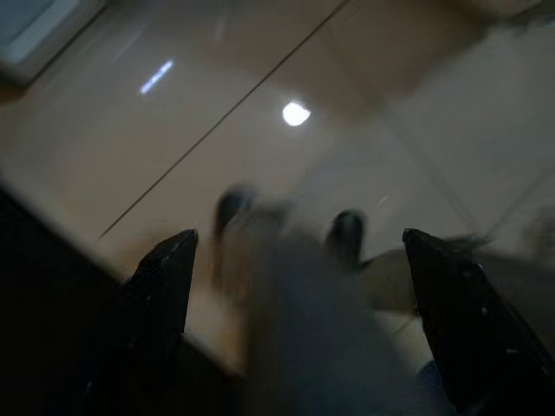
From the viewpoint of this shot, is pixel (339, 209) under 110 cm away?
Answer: Yep.
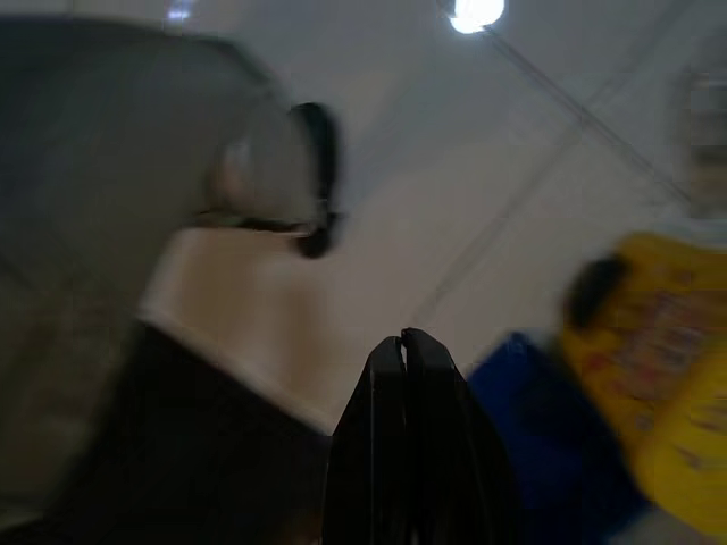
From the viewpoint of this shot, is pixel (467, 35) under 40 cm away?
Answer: Nope.
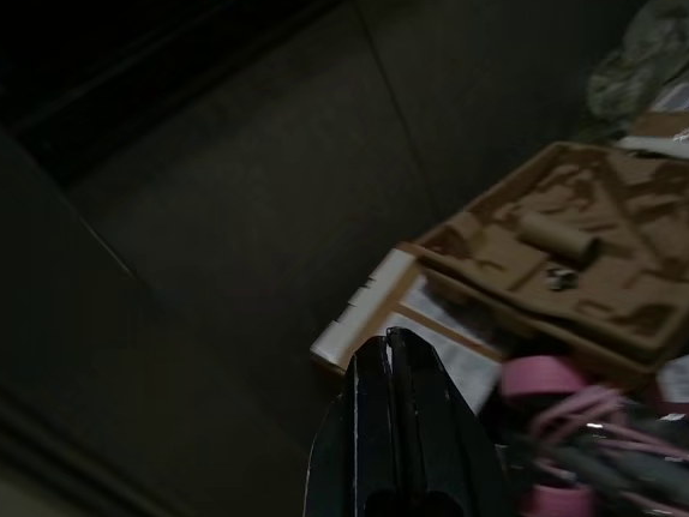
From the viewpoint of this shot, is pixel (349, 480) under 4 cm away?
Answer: Nope.
